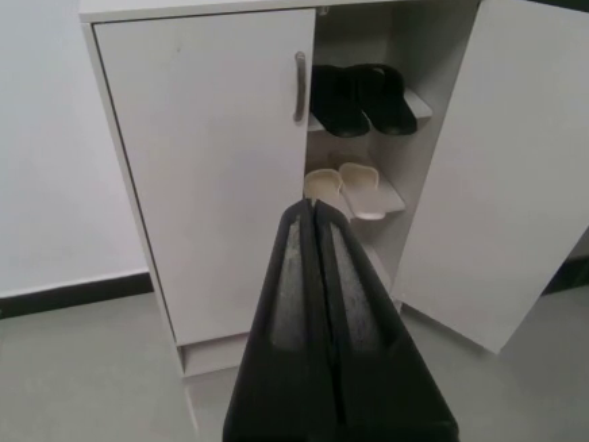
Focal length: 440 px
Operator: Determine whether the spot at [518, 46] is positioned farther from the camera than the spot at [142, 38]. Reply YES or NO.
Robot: YES
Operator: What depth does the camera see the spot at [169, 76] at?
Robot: Roughly 49.4cm
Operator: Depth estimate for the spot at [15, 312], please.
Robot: Roughly 103.4cm
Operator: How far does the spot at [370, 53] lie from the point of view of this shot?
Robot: Roughly 87.5cm
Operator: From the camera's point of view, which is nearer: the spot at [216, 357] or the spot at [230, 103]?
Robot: The spot at [230, 103]
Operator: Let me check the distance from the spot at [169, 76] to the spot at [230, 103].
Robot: Roughly 8.1cm
